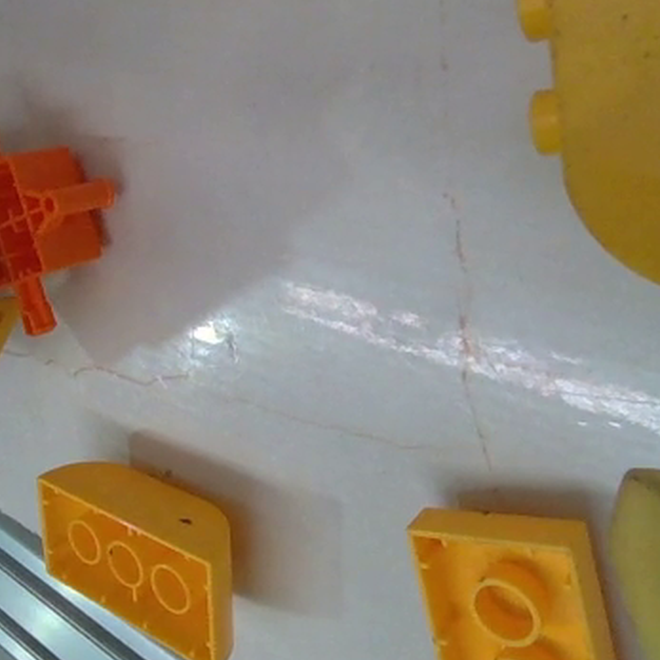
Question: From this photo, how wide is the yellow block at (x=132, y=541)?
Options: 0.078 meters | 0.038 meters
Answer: 0.038 meters

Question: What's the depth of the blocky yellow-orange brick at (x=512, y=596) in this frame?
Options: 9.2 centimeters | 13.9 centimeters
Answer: 13.9 centimeters

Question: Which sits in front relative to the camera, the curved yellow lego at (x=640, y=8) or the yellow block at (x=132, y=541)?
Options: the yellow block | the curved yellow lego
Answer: the curved yellow lego

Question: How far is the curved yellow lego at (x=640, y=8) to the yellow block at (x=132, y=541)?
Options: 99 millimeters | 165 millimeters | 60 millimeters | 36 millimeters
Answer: 165 millimeters

